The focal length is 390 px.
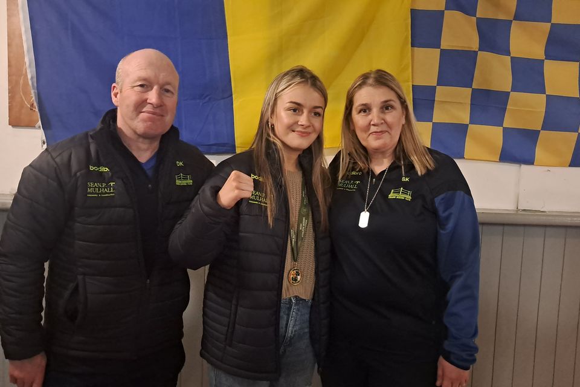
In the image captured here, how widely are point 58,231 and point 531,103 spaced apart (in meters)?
2.12

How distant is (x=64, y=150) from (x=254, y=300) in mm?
728

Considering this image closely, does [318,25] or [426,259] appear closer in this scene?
[426,259]

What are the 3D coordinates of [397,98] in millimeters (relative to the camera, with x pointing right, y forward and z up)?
(379, 1359, 333)

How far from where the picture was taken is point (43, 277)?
1195 millimetres

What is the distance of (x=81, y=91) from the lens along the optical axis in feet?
5.99

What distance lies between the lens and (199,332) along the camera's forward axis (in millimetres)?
1954

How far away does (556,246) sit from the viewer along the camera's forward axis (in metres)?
1.97

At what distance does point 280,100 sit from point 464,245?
765mm

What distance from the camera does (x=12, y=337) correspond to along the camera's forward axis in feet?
3.72

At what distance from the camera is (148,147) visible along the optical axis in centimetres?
127

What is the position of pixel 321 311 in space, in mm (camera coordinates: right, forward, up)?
(101, 1258, -383)

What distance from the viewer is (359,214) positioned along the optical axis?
1312 mm

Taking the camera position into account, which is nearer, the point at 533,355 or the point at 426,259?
the point at 426,259

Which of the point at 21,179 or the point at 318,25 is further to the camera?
the point at 318,25

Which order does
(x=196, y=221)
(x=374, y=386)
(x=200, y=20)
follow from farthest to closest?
(x=200, y=20)
(x=374, y=386)
(x=196, y=221)

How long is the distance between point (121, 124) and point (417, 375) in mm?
1261

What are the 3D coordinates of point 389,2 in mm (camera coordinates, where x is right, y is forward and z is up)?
(478, 1848, 914)

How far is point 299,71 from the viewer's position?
1281mm

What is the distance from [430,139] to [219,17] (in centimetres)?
120

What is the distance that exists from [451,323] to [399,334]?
18cm

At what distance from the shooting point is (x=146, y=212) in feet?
3.98

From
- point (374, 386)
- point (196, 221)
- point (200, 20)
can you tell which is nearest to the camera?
point (196, 221)
